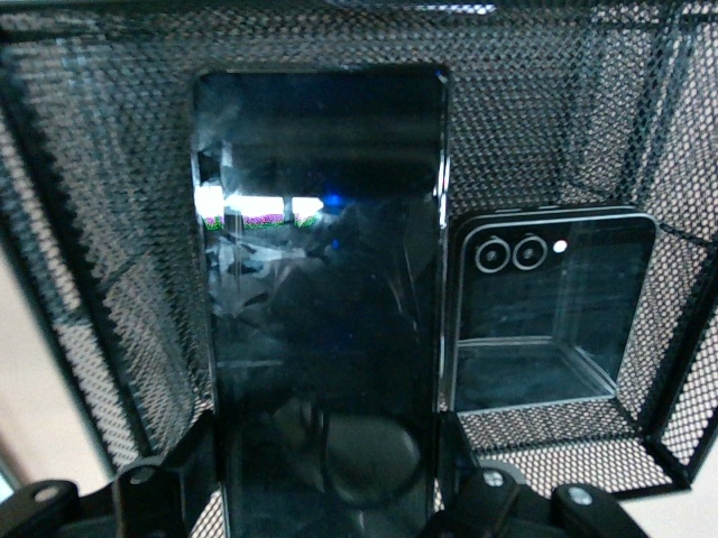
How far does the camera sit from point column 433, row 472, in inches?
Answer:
About 5.4 inches.
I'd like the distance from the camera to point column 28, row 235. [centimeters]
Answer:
About 12.3 centimeters.
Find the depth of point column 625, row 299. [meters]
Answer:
About 0.160 meters.
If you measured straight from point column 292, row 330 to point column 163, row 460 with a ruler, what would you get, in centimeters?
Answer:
About 5.0 centimeters.
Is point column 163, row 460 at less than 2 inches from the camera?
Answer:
No.
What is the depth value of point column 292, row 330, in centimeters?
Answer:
About 12.6 centimeters.
